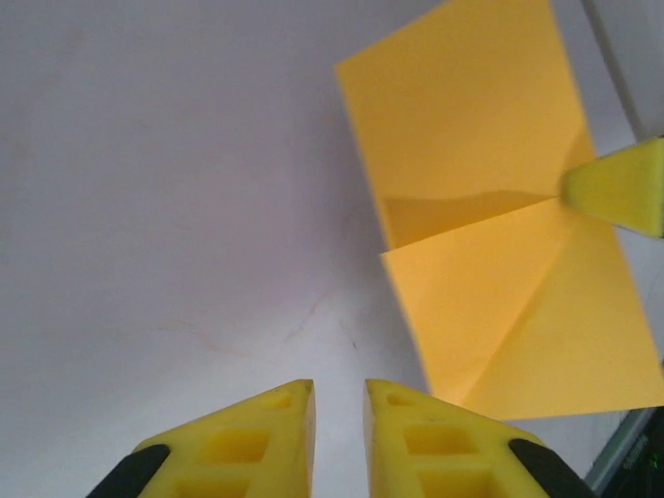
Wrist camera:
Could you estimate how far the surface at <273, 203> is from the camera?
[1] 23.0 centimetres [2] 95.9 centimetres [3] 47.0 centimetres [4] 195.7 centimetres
1
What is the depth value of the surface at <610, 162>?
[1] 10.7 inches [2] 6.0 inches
2
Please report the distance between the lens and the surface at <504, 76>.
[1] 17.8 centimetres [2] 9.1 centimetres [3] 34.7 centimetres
1
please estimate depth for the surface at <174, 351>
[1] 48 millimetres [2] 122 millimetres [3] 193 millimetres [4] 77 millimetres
3
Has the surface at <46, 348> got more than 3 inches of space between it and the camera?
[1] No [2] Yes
2
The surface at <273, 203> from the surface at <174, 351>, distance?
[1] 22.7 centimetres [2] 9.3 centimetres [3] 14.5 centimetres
2
